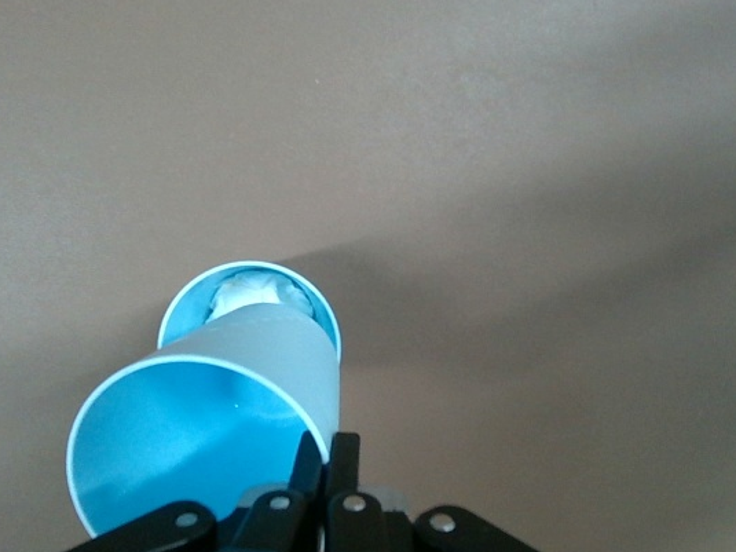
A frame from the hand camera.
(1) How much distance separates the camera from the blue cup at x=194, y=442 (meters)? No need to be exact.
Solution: 0.19 m
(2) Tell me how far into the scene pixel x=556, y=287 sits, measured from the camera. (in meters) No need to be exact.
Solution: 0.32 m
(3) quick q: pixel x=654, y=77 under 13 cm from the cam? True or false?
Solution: false
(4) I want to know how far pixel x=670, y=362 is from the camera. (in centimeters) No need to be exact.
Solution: 34 cm
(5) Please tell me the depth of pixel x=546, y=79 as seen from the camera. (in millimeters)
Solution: 308 mm
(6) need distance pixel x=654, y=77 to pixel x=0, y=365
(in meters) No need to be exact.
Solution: 0.41 m
